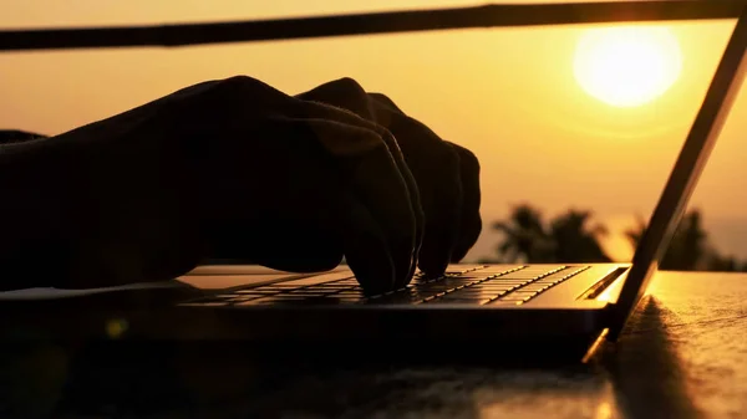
Estimate the camera's range to the laptop keyboard at pixel (407,295). Measure in cm.
Seen from the camera, the laptop keyboard at pixel (407,295) lies at a depth of 48.1cm.
How much more distant from the viewpoint is the spot at pixel (355,23) than the spot at pixel (699,122) (cm)?
Along the optical axis, the spot at pixel (355,23) is offset behind the spot at pixel (699,122) by 24.7cm.
Estimate how far from the lens the spot at pixel (452,353) is. Measure in cm.
The spot at pixel (452,353) appears at a camera distance of 42.2cm.
What's the z-distance of the spot at pixel (386,325) from the camera (cm)?
The spot at pixel (386,325) has a depth from the camera of 42.1cm.
